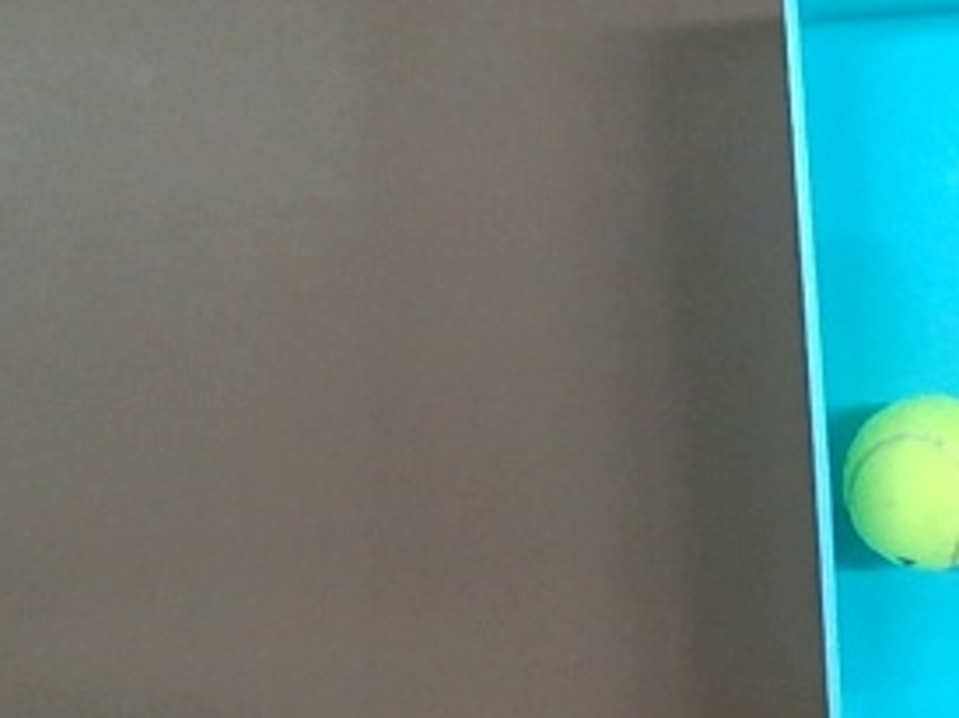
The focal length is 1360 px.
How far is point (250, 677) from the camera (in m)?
0.542
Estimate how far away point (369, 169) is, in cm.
52.0
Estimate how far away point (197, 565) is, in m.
0.538
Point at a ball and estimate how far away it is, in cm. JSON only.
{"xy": [932, 474], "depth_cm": 47.2}
